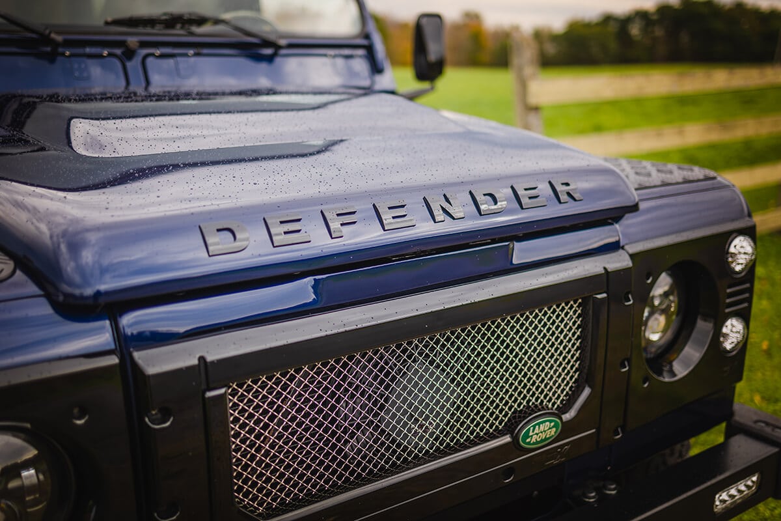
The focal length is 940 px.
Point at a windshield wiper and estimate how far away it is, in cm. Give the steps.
Location: (187, 23)
Edge pixels: (106, 19), (286, 42)
Apparent size = sqrt((286 - 106)^2 + (42 - 19)^2) = 181 px
True size: about 40.6 cm
Distance from the camera = focal length * true size / apparent size = 940 * 40.6 / 181 = 210.9 cm
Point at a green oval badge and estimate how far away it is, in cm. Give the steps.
Location: (538, 430)
Edge pixels: (515, 442), (561, 419)
Apparent size = sqrt((561 - 515)^2 + (442 - 419)^2) = 51 px
True size: about 8.9 cm
Distance from the camera = focal length * true size / apparent size = 940 * 8.9 / 51 = 164.0 cm
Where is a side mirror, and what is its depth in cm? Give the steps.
Location: (429, 47)
Edge pixels: (427, 81), (429, 13)
Apparent size = sqrt((429 - 427)^2 + (81 - 13)^2) = 68 px
True size: about 18.3 cm
Distance from the camera = focal length * true size / apparent size = 940 * 18.3 / 68 = 253.0 cm
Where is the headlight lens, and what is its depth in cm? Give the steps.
Location: (661, 314)
Edge pixels: (652, 357), (671, 271)
Apparent size = sqrt((671 - 652)^2 + (357 - 271)^2) = 88 px
True size: about 16.7 cm
Distance from the camera = focal length * true size / apparent size = 940 * 16.7 / 88 = 178.4 cm
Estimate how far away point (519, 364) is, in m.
1.62
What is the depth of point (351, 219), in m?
1.47
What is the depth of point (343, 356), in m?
1.45
